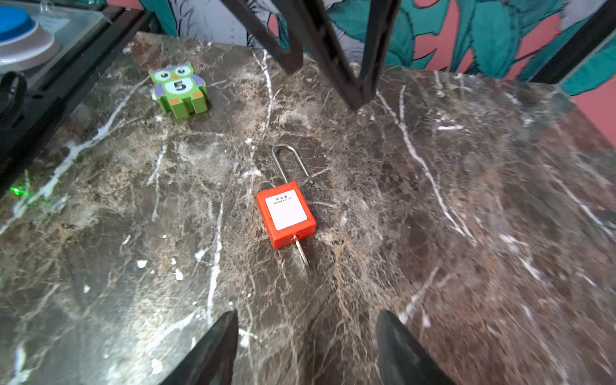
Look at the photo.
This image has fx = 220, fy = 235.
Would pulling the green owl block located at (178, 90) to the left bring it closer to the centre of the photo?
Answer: no
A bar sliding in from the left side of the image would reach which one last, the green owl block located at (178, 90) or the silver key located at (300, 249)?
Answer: the silver key
